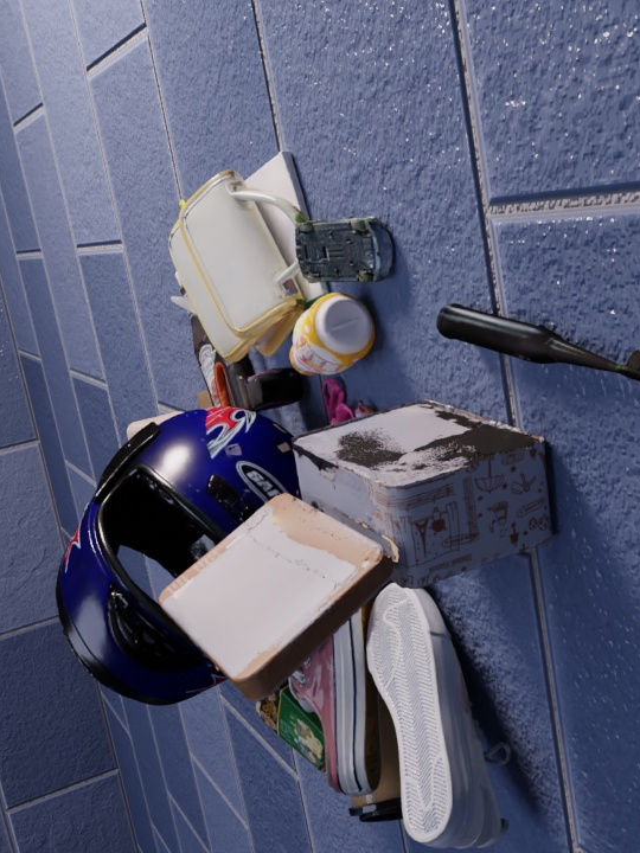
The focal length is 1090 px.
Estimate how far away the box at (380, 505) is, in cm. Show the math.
Opposite edges: (178, 626), (530, 433)
Real span ≈ 28.9 cm
Span in the image = √((530 - 178)² + (626 - 433)²) = 401 px
Distance = focal length · real span / span in the image = 1090 · 28.9 / 401 = 78.6 cm
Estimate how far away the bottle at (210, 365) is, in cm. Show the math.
Opposite edges: (193, 312), (220, 405)
Real span ≈ 11.5 cm
Span in the image = √((220 - 193)² + (405 - 312)²) = 97 px
Distance = focal length · real span / span in the image = 1090 · 11.5 / 97 = 129.2 cm
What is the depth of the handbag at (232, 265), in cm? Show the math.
Opposite edges: (234, 171), (234, 362)
Real span ≈ 18.3 cm
Span in the image = 362 - 171 = 191 px
Distance = focal length · real span / span in the image = 1090 · 18.3 / 191 = 104.4 cm
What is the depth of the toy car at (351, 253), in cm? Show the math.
Opposite edges: (296, 254), (395, 247)
Real span ≈ 8.4 cm
Span in the image = √((395 - 296)² + (254 - 247)²) = 99 px
Distance = focal length · real span / span in the image = 1090 · 8.4 / 99 = 92.5 cm
